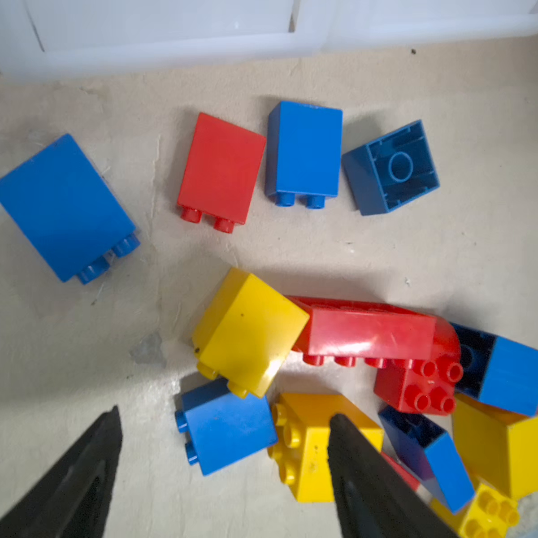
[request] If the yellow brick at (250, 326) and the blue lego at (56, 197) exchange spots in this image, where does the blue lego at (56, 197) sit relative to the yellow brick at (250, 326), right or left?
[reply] right
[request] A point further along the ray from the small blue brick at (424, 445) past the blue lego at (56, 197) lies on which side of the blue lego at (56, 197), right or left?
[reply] left
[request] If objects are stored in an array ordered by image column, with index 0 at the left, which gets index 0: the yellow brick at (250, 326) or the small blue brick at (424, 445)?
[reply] the yellow brick
